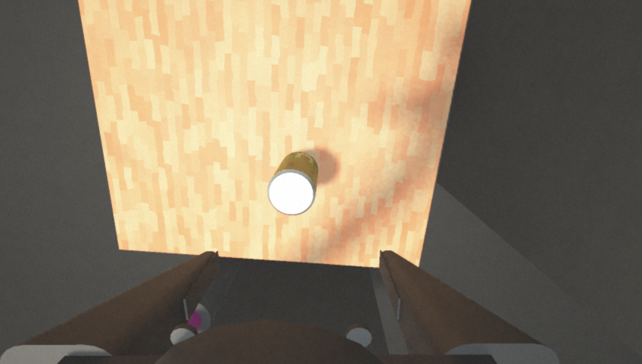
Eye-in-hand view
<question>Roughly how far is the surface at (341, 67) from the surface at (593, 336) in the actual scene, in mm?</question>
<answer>1846 millimeters.</answer>
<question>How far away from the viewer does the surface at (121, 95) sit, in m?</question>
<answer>0.47 meters.</answer>
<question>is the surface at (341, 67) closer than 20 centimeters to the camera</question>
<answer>No.</answer>
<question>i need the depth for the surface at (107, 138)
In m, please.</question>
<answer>0.49 meters.</answer>
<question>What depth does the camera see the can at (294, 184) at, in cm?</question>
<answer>38 centimeters.</answer>
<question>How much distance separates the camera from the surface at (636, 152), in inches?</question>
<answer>17 inches.</answer>
